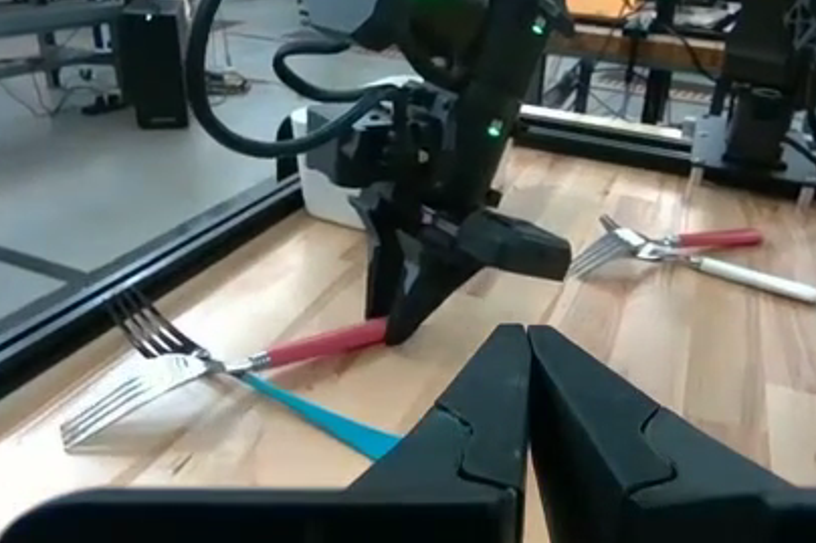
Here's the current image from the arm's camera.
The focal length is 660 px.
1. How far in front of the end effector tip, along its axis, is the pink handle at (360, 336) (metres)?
I'd say 0.243 metres.
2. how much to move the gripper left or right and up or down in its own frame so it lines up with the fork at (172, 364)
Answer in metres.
The in-plane displacement from the gripper axis to the fork at (172, 364) amounts to 0.173 metres to the left and 0.128 metres down.
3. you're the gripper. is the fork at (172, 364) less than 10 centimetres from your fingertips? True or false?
False
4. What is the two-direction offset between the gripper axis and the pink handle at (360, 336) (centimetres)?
Go 7.5 centimetres to the left and 12.6 centimetres down.
